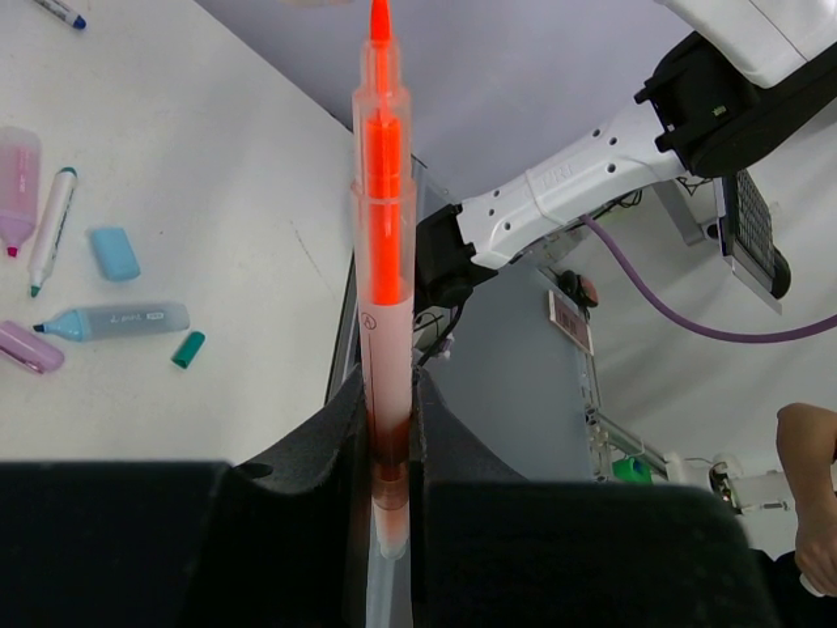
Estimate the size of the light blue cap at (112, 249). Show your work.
True span ≈ 4.4 cm
Edge pixels: (105, 228), (124, 280)
Span in the image = √((124 − 105)² + (280 − 228)²) = 55 px
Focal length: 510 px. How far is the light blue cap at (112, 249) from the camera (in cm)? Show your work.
Depth = focal length × true span / span in the image = 510 × 4.4 / 55 = 40.8 cm
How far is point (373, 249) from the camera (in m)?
0.085
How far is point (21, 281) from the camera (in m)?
0.343
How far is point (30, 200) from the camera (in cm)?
35.9
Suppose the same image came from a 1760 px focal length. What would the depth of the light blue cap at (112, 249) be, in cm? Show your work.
Depth = focal length × true span / span in the image = 1760 × 4.4 / 55 = 140.8 cm
